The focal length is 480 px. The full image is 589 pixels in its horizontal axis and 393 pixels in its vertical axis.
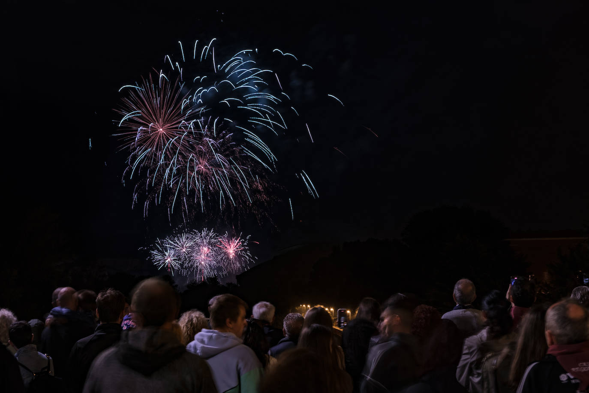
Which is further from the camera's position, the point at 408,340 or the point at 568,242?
the point at 568,242

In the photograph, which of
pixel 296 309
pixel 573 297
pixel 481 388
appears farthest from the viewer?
pixel 296 309

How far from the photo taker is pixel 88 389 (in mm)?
2867

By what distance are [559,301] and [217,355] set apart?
8.60ft

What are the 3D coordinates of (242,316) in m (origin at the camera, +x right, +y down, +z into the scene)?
(-0.44, 1.02, 4.06)

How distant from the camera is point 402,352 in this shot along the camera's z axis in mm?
3666

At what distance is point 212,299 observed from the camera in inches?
182

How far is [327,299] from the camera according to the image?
73062 mm

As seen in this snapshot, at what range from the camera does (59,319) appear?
6098 mm

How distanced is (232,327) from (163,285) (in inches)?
45.6

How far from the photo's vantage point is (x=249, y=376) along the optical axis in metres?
3.63

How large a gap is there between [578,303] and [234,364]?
103 inches

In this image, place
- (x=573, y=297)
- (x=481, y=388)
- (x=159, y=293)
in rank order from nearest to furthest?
(x=159, y=293)
(x=481, y=388)
(x=573, y=297)

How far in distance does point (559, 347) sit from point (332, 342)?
1.74 m

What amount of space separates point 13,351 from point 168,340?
3.77 m

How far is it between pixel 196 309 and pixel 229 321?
1.59 meters

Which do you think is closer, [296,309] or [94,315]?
[94,315]

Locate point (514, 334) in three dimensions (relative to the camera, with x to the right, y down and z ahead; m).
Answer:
(2.17, 1.36, 4.69)

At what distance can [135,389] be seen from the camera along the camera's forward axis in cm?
272

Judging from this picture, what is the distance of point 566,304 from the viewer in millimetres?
3432

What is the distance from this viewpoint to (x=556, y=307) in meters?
3.44

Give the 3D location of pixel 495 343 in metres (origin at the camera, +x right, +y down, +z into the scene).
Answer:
(1.97, 1.45, 4.67)

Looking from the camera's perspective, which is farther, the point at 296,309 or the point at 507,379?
the point at 296,309
